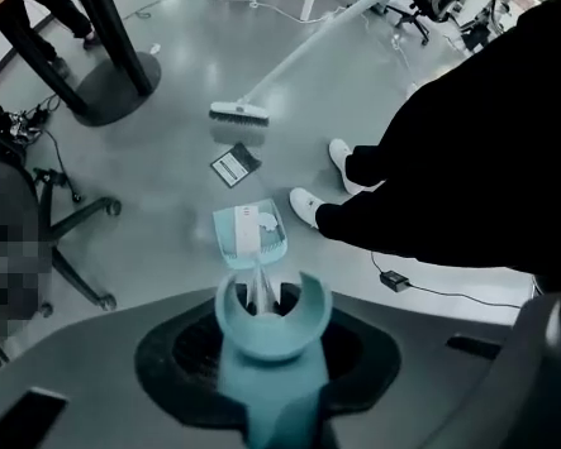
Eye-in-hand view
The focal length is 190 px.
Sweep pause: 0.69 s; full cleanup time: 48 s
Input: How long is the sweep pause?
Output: 0.69 s
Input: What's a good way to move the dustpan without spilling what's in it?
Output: Keep it level and move slowly
Input: what is distance of the spot at (199, 57) to the camera
Output: 780 mm
Input: Is the separation between the pan at (247, 230) and the camera under 600 mm? Write 1 for yes and 0 for no.
Output: 0
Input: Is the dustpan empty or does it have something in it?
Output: The dustpan has some pale litter in it.
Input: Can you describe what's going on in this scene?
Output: Someone in black trousers and white shoes stands on a smooth grey floor near a broom and a light blue dustpan. A dark, flat item with a pale label lies between the broom and the dustpan. Wheeled chairs and loose cables are around the edges, and another person's legs show at the top left.
Input: Estimate the distance that separates the spot at (308, 22) and the pan at (247, 230).
Output: 1637 mm
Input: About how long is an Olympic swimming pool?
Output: 50 metres
